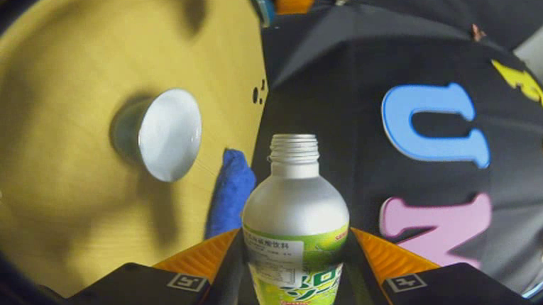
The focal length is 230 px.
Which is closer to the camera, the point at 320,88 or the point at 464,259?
the point at 464,259

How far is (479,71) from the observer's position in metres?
0.484

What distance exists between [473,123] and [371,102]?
0.314m

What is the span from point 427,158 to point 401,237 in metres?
0.228

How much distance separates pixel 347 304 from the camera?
387 mm

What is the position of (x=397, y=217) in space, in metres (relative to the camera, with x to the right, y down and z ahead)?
(0.284, 0.171, 0.440)

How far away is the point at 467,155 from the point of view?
420mm

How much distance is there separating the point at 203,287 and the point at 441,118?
0.648 metres

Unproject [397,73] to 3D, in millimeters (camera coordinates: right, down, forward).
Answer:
(377, -274, 571)

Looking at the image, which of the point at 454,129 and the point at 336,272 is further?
the point at 454,129

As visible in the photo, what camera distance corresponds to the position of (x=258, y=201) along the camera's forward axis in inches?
4.64

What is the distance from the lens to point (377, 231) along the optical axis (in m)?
0.448

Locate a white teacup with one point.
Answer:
[160, 134]

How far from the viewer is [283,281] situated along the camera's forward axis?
11.0 cm

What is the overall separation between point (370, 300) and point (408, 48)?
825mm

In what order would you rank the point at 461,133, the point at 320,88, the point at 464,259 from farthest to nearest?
1. the point at 320,88
2. the point at 461,133
3. the point at 464,259

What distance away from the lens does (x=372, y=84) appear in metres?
0.587

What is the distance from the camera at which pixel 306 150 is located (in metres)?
0.119
